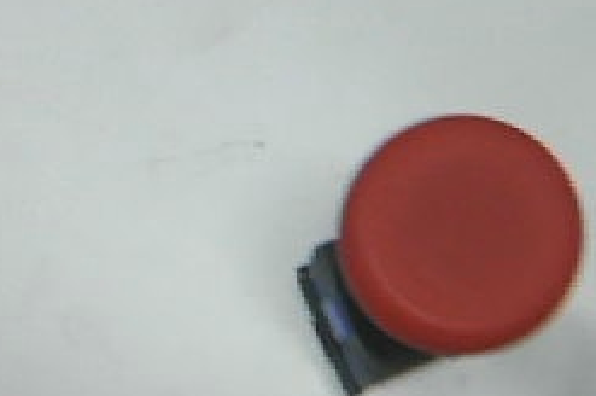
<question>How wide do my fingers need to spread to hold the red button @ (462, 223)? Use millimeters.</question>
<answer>36 millimeters</answer>
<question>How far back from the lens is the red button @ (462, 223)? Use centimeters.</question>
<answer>17.7 centimeters</answer>
